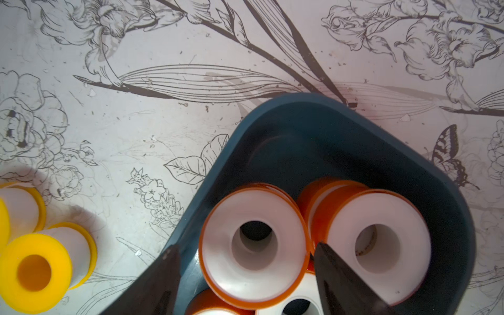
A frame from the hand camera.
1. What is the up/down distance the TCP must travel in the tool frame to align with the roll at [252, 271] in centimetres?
2.8 down
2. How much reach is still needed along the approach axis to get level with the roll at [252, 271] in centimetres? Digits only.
0.9
